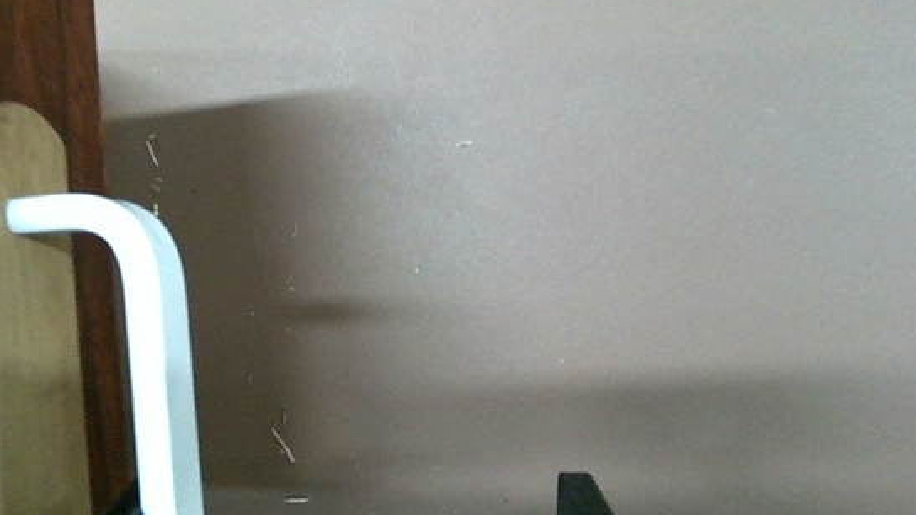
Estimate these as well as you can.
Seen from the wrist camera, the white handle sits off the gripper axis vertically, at 63 millimeters up.
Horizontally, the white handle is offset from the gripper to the left.
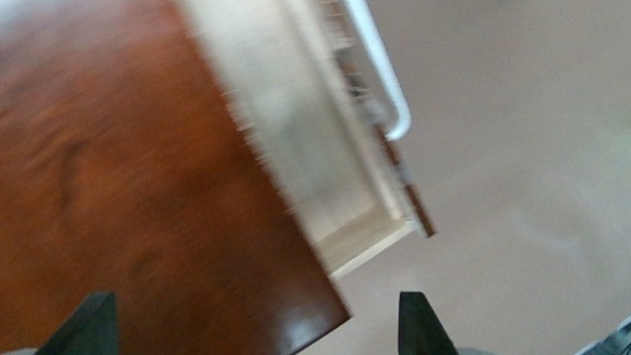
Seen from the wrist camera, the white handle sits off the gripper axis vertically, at 146 millimeters up.
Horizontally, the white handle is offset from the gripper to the right.
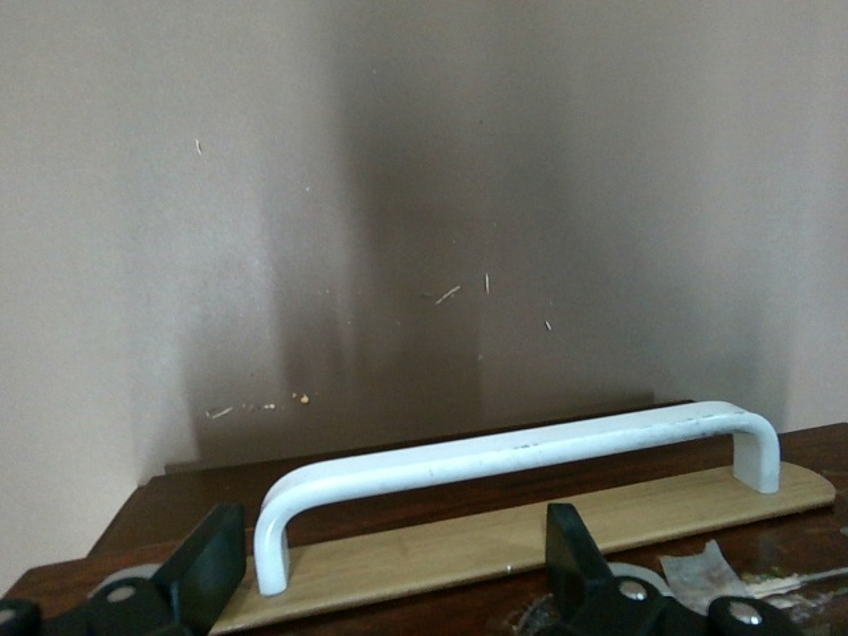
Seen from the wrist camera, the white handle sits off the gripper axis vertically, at 21 millimeters up.
